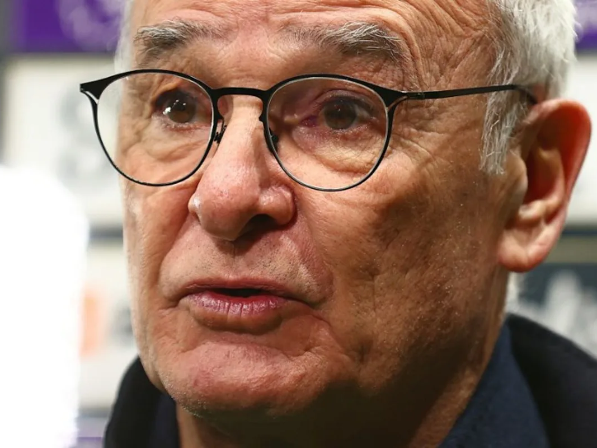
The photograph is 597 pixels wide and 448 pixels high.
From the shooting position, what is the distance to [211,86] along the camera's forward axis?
1.04 metres

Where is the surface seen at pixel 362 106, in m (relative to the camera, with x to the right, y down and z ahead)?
(0.08, -0.15, 1.03)

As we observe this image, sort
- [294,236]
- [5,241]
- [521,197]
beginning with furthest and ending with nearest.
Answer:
[5,241], [521,197], [294,236]

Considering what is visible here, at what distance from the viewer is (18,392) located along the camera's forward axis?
225 cm

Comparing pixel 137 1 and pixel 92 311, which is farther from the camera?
pixel 92 311

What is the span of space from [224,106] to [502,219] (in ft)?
1.41

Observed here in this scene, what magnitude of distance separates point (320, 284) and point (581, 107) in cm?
50

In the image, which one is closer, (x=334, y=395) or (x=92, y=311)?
(x=334, y=395)

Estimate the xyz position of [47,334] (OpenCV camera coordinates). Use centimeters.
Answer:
(-74, 33, 238)

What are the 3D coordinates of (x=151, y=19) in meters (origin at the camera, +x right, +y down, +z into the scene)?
(-0.20, -0.29, 1.12)

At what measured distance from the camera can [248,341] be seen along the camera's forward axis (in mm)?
985

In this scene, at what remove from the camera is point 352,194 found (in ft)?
3.30

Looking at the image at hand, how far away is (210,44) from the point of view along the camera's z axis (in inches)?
40.6

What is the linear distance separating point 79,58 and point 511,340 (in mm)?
1756

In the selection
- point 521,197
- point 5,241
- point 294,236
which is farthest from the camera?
point 5,241

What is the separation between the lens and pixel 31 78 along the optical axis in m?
2.63

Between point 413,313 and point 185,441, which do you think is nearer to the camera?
point 413,313

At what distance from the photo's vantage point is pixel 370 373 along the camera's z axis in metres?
1.04

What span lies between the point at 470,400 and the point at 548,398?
230 millimetres

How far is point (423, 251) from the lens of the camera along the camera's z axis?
1.05m

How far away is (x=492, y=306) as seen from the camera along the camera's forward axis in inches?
47.5

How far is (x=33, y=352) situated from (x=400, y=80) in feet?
5.40

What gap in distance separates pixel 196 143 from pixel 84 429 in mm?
1650
